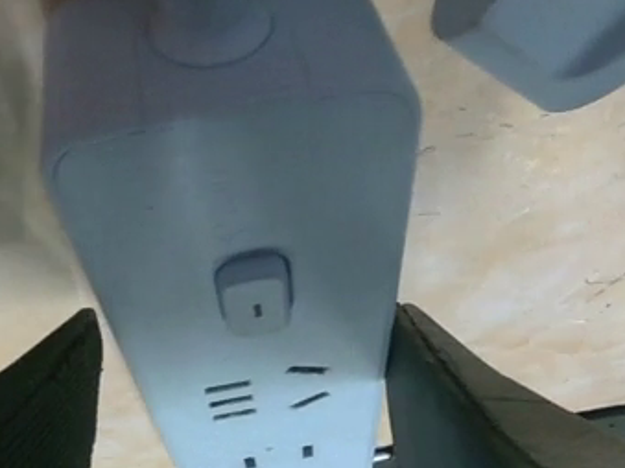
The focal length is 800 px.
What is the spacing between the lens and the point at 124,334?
11.5 centimetres

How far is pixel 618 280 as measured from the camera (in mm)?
202

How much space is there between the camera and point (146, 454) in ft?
0.754

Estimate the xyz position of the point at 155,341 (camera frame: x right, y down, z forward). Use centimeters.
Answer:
(-2.4, 1.6, 11.8)

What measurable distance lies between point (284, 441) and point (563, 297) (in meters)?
0.083

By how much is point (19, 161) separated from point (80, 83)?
42 mm

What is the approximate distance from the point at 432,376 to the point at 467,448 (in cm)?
1.9

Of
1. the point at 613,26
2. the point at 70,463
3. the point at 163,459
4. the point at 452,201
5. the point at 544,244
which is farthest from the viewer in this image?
the point at 163,459

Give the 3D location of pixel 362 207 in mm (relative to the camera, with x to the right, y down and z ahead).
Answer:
(6, -3, 102)

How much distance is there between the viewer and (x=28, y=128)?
0.378ft

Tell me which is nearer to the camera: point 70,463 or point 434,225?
point 70,463

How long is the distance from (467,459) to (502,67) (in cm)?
4.4

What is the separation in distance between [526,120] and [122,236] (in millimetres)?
78

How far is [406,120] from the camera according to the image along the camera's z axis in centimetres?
9.1

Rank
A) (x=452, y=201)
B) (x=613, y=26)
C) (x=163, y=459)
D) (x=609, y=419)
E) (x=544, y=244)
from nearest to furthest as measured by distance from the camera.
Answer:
(x=613, y=26)
(x=452, y=201)
(x=544, y=244)
(x=163, y=459)
(x=609, y=419)

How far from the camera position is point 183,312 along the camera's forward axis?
113mm

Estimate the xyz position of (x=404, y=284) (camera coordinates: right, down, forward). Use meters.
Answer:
(0.020, 0.011, 0.181)

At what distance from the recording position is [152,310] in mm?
111

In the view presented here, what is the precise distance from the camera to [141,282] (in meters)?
0.105

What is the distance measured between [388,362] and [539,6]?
0.244ft

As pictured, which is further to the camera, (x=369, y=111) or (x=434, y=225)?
(x=434, y=225)

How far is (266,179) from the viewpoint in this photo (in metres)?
0.093
